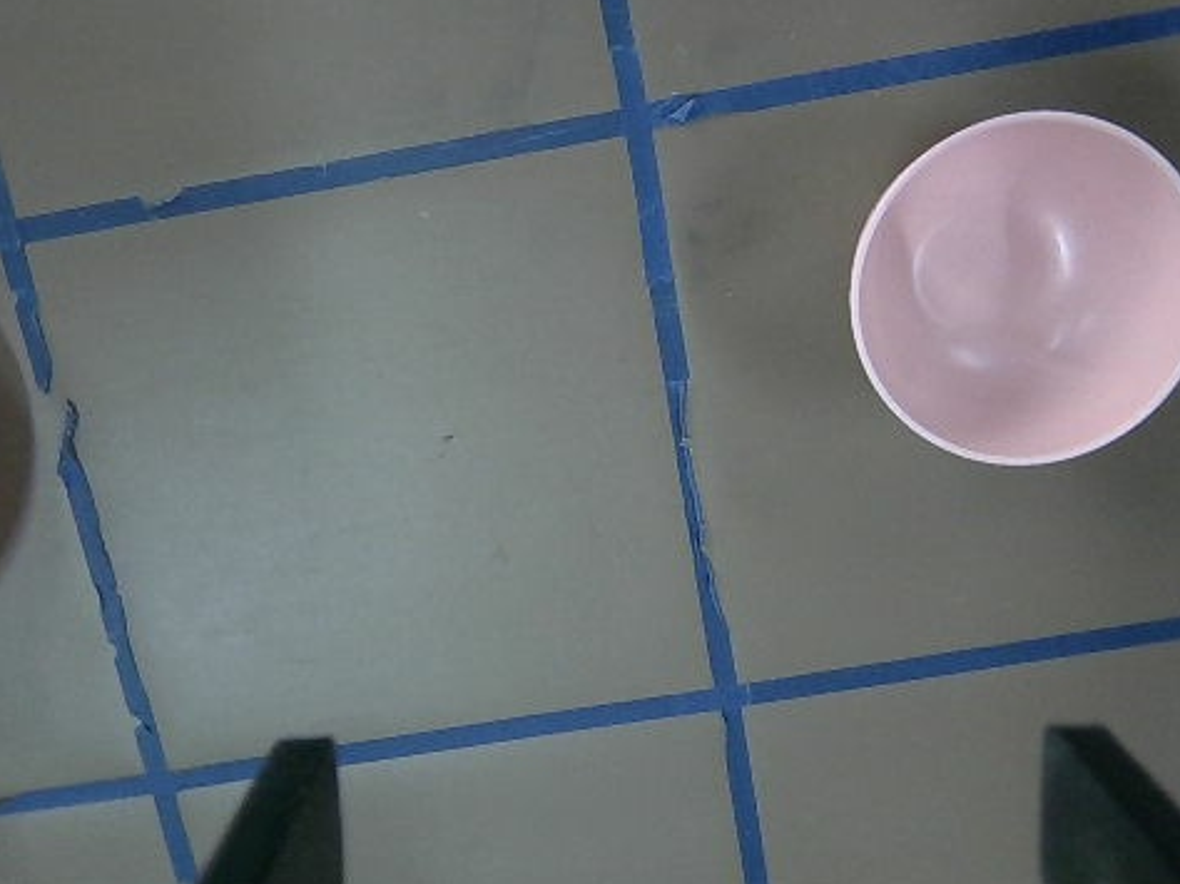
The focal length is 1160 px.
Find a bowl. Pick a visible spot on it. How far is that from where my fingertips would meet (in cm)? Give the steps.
Where the fingertips would meet: pixel (683, 758), depth: about 16.0 cm
Bowl: pixel (1031, 270), depth: about 42.9 cm
Forward = object depth - fingertip depth = 42.9 - 16.0 = 26.9 cm
Right of the fingertips: about 15.0 cm
Down from the fingertips: about -8.5 cm
Total distance = sqrt(forward^2 + right^2 + down^2) = sqrt(26.9^2 + 15.0^2 + (-8.5)^2) = 32.0 cm
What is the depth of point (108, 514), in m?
0.463
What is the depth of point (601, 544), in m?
0.464
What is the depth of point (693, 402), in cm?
45.1
